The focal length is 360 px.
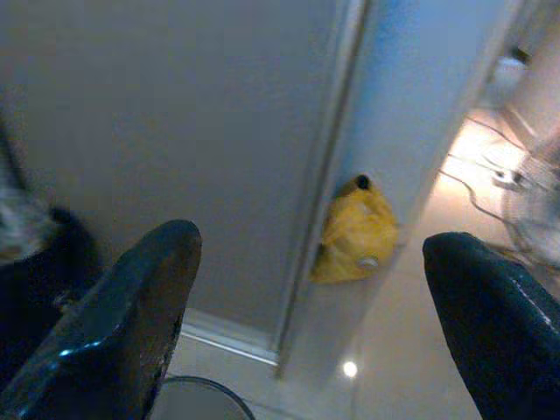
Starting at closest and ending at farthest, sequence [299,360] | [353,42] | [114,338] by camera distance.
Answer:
[114,338], [353,42], [299,360]

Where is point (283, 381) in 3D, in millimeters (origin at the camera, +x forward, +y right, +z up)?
(830, 3, -401)

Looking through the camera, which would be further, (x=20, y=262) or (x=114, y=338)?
(x=20, y=262)

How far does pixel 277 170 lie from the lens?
1.862ft

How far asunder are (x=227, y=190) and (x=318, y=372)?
1.710 ft

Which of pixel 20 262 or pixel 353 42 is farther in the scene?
pixel 20 262

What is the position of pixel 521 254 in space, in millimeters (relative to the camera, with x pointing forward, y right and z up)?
(1283, 870, -162)

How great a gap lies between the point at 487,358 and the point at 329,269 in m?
0.97

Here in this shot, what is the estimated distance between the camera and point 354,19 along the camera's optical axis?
0.42 meters

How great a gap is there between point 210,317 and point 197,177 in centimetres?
40.6

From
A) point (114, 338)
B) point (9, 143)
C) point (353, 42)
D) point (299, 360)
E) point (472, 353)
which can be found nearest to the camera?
point (114, 338)

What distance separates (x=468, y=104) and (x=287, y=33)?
26.88 inches

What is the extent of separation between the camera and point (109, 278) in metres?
0.07

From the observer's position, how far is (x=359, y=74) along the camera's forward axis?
0.46 metres

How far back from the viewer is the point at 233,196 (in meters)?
0.62

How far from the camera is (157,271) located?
72mm

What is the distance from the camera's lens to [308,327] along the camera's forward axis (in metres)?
0.94

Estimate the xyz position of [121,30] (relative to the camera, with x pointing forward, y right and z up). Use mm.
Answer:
(482, -220, 245)

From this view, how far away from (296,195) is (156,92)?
0.876 ft

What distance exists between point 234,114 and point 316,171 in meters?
0.15

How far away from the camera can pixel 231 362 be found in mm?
849

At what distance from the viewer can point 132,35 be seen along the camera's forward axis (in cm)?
48.3

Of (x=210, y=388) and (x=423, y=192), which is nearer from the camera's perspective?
(x=210, y=388)
